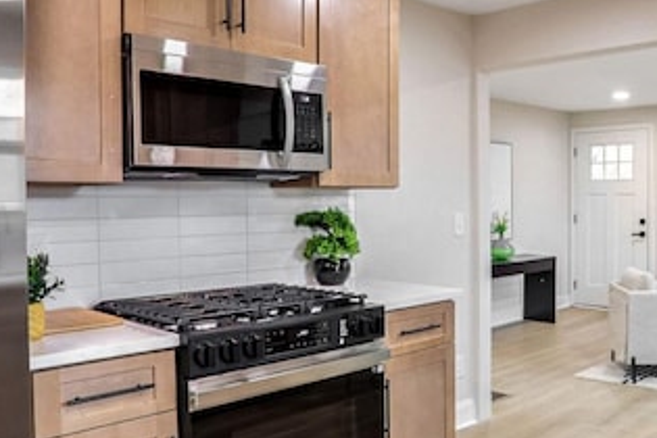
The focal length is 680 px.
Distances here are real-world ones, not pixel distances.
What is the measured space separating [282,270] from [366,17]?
1176mm

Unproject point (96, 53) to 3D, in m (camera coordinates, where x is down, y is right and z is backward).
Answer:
(-0.52, -0.71, -2.25)

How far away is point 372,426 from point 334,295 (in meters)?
0.50

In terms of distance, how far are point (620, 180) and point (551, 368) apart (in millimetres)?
3456

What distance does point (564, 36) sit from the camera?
352 centimetres

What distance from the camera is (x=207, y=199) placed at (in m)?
2.89

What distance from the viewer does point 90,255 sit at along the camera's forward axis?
260cm

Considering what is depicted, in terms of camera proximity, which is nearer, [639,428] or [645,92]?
[639,428]

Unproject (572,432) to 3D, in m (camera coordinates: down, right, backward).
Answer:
(1.21, 1.38, -3.71)

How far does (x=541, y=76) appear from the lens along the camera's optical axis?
5557 mm

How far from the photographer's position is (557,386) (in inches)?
181

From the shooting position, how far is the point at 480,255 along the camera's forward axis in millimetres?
4004

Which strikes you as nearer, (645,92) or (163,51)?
(163,51)

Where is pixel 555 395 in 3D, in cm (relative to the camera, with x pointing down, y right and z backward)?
(118, 153, -441)

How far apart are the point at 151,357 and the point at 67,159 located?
2.18ft

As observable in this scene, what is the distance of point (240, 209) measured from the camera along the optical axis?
298 centimetres

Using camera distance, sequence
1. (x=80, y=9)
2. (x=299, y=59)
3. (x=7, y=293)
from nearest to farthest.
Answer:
(x=7, y=293)
(x=80, y=9)
(x=299, y=59)

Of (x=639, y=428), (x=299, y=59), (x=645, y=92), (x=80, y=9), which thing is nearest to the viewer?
(x=80, y=9)

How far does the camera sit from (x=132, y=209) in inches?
106

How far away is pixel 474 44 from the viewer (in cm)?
400

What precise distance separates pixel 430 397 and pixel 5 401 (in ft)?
5.38

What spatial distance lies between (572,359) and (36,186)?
431 centimetres

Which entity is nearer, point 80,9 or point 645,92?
point 80,9
